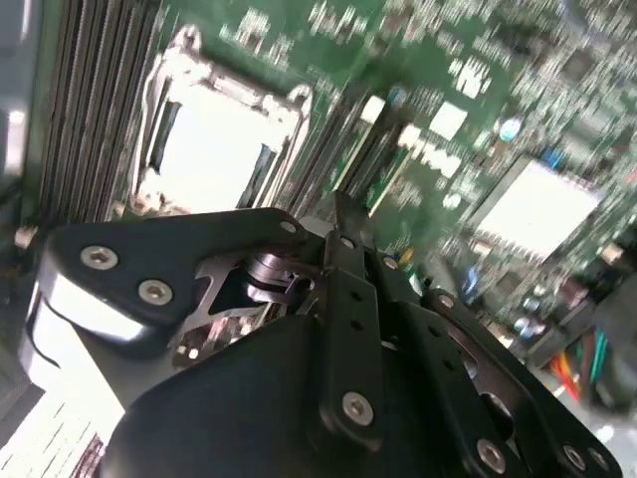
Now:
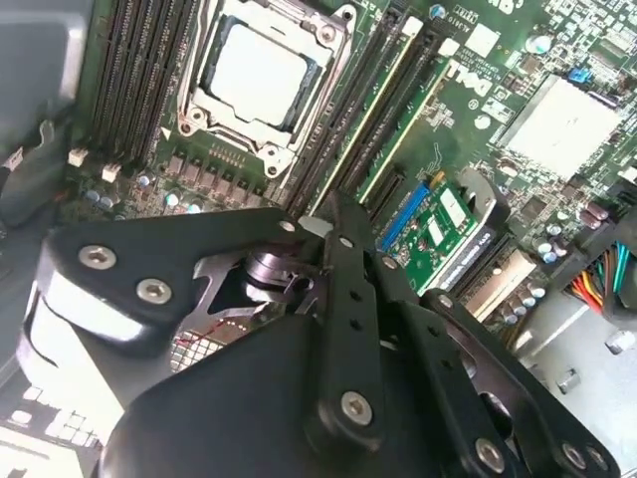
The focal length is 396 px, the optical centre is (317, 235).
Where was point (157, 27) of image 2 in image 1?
[102, 107]
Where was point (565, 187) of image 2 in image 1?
[542, 265]
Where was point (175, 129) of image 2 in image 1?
[128, 206]
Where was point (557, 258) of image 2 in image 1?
[535, 335]
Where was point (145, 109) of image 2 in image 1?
[96, 185]
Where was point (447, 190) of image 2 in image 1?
[413, 277]
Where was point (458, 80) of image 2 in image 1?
[422, 161]
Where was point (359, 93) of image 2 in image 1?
[320, 172]
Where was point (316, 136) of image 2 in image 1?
hidden
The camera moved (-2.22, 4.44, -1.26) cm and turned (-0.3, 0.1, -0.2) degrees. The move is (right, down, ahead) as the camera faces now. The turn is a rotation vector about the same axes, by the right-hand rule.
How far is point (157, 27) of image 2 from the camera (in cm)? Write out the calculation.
Match in image 1: (102, 107)
Lens distortion: small
With the camera's turn undone = (102, 107) rotated by (0.3, -0.1, 0.2) degrees = (101, 104)
Shift in y = 104 - 27 = 77 px
Pixels from centre = 104 - 235 = -131 px
Depth = (focal length * move down - pixels from centre * move ahead) / shift = (396 * 4.44 - (-131) * (-1.26)) / 77 = (1758.24 - 165.06) / 77 = 1593.18 / 77 = 20.7 cm
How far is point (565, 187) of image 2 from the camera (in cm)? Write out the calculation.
Match in image 1: (542, 265)
Lens distortion: small
With the camera's turn undone = (542, 265) rotated by (0.3, -0.1, 0.2) degrees = (541, 264)
Shift in y = 264 - 187 = 77 px
Pixels from centre = 264 - 235 = 29 px
Depth = (focal length * move down - pixels from centre * move ahead) / shift = (396 * 4.44 - 29 * (-1.26)) / 77 = (1758.24 - (-36.54)) / 77 = 1794.78 / 77 = 23.3 cm
